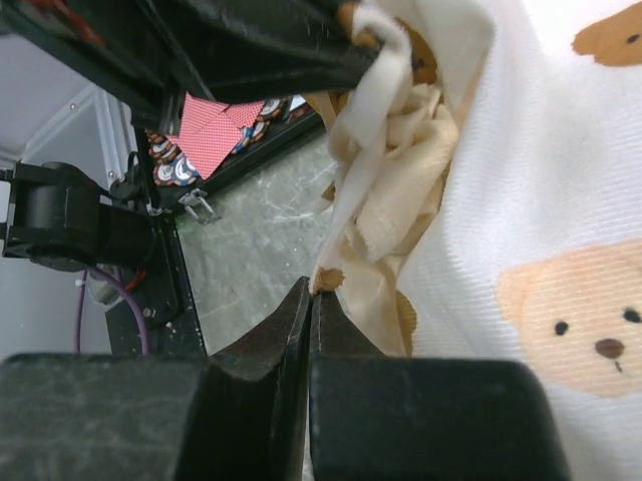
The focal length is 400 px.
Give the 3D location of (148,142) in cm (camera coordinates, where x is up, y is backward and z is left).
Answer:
(11.3, -46.2, 21.2)

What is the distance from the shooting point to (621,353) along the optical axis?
0.277 ft

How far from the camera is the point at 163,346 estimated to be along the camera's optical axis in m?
0.415

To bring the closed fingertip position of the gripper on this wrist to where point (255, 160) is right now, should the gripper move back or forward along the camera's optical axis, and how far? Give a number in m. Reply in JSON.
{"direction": "forward", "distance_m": 0.242}

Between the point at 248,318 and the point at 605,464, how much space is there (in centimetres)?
32.5

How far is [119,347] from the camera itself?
44.0cm

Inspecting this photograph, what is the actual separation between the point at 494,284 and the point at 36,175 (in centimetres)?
37.3

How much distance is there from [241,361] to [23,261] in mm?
653

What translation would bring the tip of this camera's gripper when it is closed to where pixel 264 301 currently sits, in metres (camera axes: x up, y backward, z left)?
(-0.041, -0.223, 0.056)

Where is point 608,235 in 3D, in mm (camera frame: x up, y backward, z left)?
(1, -92, -66)

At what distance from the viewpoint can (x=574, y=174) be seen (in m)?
0.102

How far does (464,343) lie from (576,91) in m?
0.078

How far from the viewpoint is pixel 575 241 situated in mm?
95

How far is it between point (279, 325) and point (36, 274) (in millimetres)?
599

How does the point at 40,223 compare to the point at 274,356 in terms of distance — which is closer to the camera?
the point at 274,356

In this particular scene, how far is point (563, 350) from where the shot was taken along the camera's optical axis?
88 mm

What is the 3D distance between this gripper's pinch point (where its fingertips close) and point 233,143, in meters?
0.286

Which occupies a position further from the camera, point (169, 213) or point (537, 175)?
point (169, 213)

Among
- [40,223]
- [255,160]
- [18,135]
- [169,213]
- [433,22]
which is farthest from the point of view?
[18,135]

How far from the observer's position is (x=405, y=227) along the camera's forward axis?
5.15 inches

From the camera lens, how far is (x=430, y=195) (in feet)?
0.434

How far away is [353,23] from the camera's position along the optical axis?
12.7cm

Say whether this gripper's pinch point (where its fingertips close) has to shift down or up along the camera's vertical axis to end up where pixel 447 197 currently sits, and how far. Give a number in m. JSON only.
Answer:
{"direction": "up", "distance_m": 0.030}

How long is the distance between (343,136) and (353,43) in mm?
30

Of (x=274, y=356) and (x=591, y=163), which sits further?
(x=591, y=163)

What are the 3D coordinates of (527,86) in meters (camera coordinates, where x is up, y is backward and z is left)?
(0.044, -0.114, -0.058)

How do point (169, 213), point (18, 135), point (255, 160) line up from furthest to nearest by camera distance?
point (18, 135)
point (169, 213)
point (255, 160)
